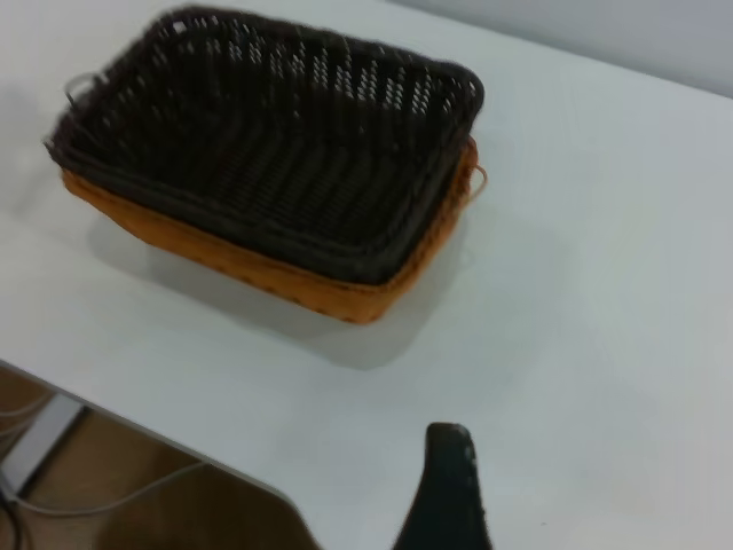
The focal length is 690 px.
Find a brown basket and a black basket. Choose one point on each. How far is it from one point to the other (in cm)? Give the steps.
Brown basket: at (310, 287), depth ≈ 51.7 cm
Black basket: at (275, 138), depth ≈ 65.7 cm
Offset across the image ≈ 14.6 cm
Depth offset = 65.7 - 51.7 = 14.0 cm
Total distance = √(offset across the image² + depth offset²) = √(14.6² + 14.0²) = 20.2 cm
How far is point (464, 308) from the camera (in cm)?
57.0
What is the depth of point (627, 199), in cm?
63.0
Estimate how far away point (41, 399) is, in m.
1.288
